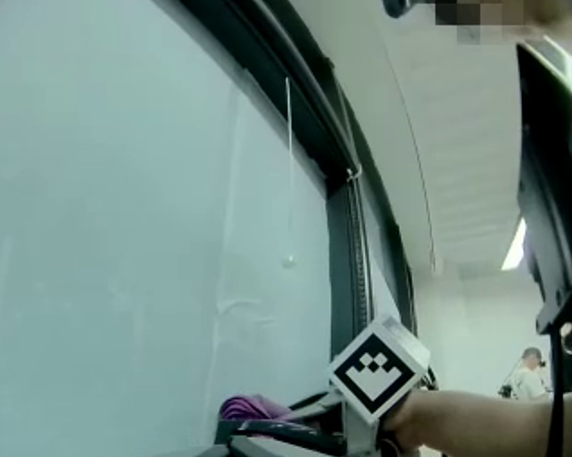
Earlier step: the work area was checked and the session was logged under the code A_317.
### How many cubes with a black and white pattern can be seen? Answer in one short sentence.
There is one cube with a black and white pattern.

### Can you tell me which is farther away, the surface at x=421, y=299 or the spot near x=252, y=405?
The surface at x=421, y=299 is more distant.

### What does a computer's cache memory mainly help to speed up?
Access to frequently used data

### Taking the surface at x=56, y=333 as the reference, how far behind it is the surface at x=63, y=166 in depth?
My estimate is 2.0 in.

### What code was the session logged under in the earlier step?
The code A_317

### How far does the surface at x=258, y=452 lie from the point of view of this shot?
Somewhere near 2.9 in.

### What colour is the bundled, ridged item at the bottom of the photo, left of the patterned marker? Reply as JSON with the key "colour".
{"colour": "purple"}

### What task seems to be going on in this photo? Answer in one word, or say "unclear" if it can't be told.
Unclear

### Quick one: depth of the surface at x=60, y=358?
About 5.2 in from the camera.

